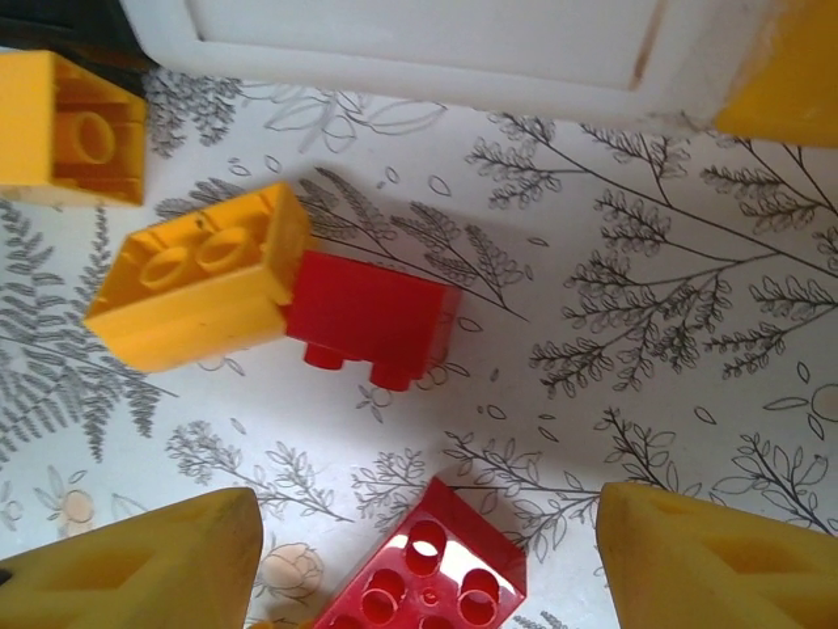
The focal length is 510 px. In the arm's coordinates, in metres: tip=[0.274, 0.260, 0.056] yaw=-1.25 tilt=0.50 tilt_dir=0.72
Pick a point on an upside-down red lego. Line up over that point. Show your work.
Upside-down red lego: at (426, 583)
Spot straight below the gripper: (460, 451)
Gap right in the picture ~ -0.005 m
Gap up in the picture ~ -0.026 m
Picture right, in the arm's axes = (cos(yaw), sin(yaw)) = (cos(-1.25), sin(-1.25)) = (0.315, -0.949)
Picture up, in the arm's axes = (-sin(yaw), cos(yaw)) = (0.949, 0.315)
Move = gap right * picture right + gap up * picture up = -0.005 * (0.315, -0.949) + (-0.026) * (0.949, 0.315) = (-0.026, -0.003) m
Target = tip + move = (0.274, 0.260) + (-0.026, -0.003) = (0.248, 0.257) m
Distance to move = sqrt((-0.026)**2 + (-0.003)**2) = 0.026 m
Lined up to begin with (within 0.02 m)? 0.026 >= 0.02, so no
